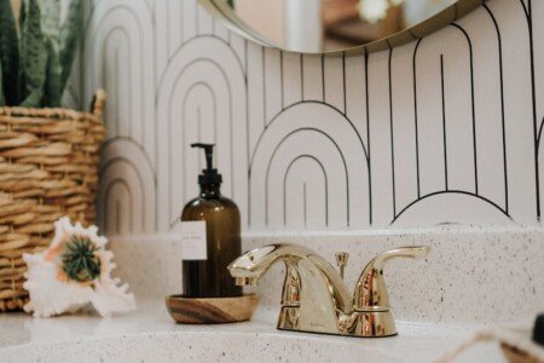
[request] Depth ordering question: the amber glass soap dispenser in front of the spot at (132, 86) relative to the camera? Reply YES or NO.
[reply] YES
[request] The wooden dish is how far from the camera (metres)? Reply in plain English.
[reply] Somewhere near 1.31 metres.
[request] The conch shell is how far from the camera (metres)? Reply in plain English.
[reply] 1.43 metres from the camera.
